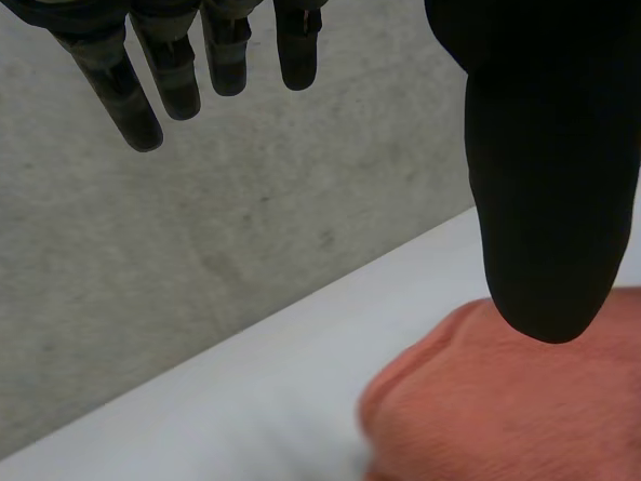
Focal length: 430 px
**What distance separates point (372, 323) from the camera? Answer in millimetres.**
479 millimetres

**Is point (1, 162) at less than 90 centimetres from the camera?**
Yes

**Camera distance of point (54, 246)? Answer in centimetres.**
52.9 centimetres

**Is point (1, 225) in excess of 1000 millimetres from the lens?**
No

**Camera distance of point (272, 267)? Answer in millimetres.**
660 millimetres

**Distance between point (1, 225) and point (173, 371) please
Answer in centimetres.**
28.0 centimetres

